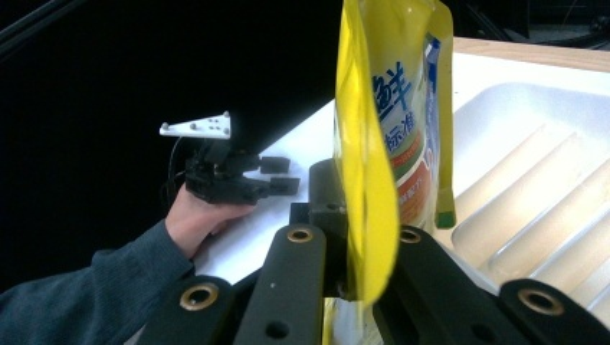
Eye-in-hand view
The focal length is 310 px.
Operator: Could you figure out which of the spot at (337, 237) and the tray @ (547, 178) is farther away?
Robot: tray @ (547, 178)
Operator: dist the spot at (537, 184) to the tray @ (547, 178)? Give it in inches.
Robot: 0.3
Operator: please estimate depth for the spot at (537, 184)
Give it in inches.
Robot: 9.5
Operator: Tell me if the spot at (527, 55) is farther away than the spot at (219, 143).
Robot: yes
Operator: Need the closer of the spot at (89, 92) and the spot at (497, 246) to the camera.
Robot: spot at (497, 246)
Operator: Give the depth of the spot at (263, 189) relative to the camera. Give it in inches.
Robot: 14.8
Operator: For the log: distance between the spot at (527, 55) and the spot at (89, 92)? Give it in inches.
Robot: 31.3
